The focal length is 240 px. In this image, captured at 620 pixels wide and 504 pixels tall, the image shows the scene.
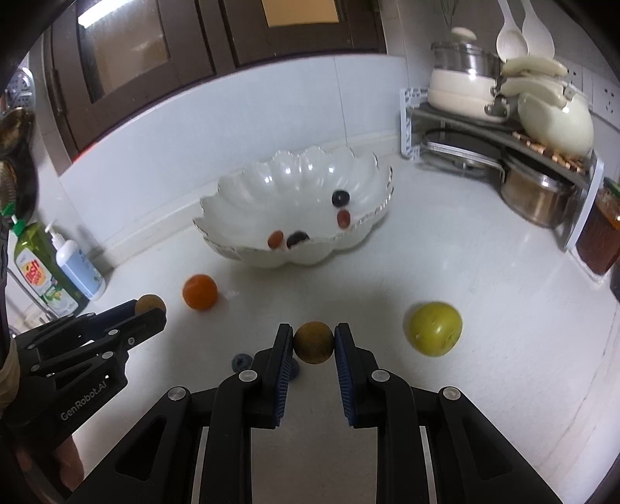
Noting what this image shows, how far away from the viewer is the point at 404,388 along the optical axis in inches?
2.60

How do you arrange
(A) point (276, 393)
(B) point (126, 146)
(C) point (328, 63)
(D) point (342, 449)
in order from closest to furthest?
(A) point (276, 393) → (D) point (342, 449) → (B) point (126, 146) → (C) point (328, 63)

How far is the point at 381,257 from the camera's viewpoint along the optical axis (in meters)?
0.285

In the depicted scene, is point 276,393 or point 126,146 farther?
point 126,146

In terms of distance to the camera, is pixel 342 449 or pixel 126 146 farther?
pixel 126 146

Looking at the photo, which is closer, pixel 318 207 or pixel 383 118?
pixel 318 207

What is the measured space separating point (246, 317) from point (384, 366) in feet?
0.515

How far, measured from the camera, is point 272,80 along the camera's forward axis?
323 millimetres

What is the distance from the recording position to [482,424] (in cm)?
4.4

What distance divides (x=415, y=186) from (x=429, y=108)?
16.6 cm

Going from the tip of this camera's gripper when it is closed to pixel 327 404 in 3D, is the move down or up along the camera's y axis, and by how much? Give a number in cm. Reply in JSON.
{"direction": "down", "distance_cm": 8.0}

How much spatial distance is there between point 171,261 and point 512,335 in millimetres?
494

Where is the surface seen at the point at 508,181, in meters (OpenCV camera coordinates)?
(0.339, -0.148, 0.291)

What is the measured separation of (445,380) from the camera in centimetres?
17.1

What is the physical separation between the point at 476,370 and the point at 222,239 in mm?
332

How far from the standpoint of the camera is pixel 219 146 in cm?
37.0

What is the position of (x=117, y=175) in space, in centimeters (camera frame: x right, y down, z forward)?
(-36.4, -16.9, 30.7)

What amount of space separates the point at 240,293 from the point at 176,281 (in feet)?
0.406

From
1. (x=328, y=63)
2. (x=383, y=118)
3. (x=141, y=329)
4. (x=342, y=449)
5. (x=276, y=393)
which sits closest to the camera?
(x=276, y=393)

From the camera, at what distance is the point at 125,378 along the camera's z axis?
0.079 m

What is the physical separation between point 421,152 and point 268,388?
567 mm

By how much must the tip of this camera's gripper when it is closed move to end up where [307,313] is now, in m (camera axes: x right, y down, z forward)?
(-0.008, 0.013, 0.120)

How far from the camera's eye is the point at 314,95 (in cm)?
36.8

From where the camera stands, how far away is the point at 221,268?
0.323 m

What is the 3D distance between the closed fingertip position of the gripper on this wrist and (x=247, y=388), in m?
0.065

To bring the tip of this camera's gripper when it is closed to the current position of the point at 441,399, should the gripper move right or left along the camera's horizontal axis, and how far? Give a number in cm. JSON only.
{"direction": "right", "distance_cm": 4.0}

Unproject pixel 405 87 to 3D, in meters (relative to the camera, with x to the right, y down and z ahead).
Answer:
(0.210, -0.412, 0.404)
